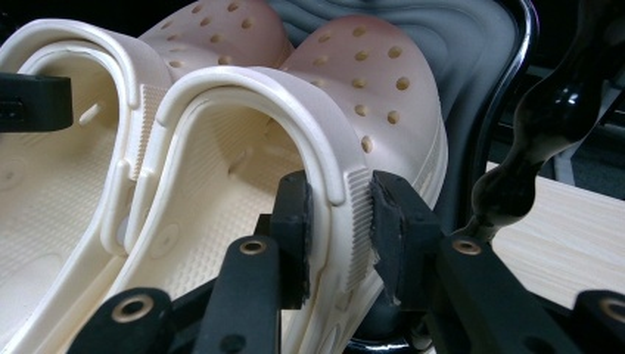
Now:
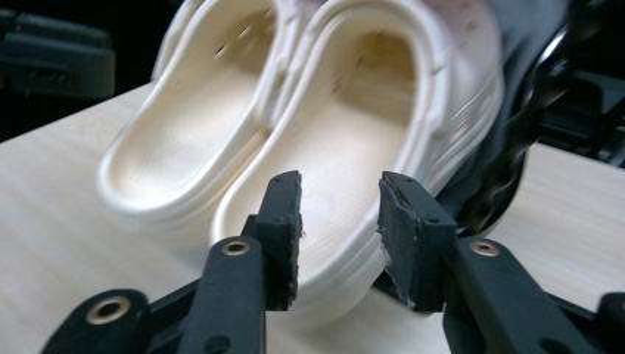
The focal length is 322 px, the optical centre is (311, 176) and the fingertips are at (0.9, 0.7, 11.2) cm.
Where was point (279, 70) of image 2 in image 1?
[125, 176]
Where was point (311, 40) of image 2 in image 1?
[165, 135]
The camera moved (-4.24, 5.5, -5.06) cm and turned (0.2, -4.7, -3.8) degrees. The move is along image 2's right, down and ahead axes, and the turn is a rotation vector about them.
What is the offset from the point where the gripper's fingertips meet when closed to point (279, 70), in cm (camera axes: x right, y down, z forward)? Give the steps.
Match in image 1: (125, 176)
Lens distortion: small
Corrected for the turn = (125, 176) rotated by (-0.2, 4.7, 3.8) degrees = (159, 166)
Shift in x = 159 − 279 = -120 px
Pixels from centre = 159 − 311 = -152 px
Depth = (focal length × move right − pixels from centre × move ahead) / shift = (322 × (-4.24) − (-152) × (-5.06)) / (-120) = (-1365.28 − 769.12) / (-120) = -2134.4 / (-120) = 17.8 cm
Right of the camera = (x − centre x) × depth / focal length = (279 − 311) × 17.8 / 322 = -1.8 cm
Down from the camera = (y − centre y) × depth / focal length = (70 − 176) × 17.8 / 322 = -5.9 cm
From the fingertips = (right, down, depth) − fingertips = (-1.8, -5.9, 17.8) − (0.9, 0.7, 11.2) = (-2.7, -6.6, 6.6) cm
Between the fingers? no
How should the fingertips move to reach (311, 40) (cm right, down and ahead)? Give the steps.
Match in image 1: (165, 135)
Lens distortion: small
Corrected for the turn = (165, 135) rotated by (-0.2, 4.7, 3.8) degrees = (199, 129)
Shift in x = 199 − 311 = -112 px
Pixels from centre = 199 − 311 = -112 px
Depth = (focal length × move right − pixels from centre × move ahead) / shift = (322 × (-4.24) − (-112) × (-5.06)) / (-112) = (-1365.28 − 566.72) / (-112) = -1932 / (-112) = 17.2 cm
Right of the camera = (x − centre x) × depth / focal length = (311 − 311) × 17.2 / 322 = 0.0 cm
Down from the camera = (y − centre y) × depth / focal length = (40 − 176) × 17.2 / 322 = -7.3 cm
From the fingertips = (right, down, depth) − fingertips = (0.0, -7.3, 17.2) − (0.9, 0.7, 11.2) = (-0.9, -8.0, 6.0) cm
Between the fingers? no
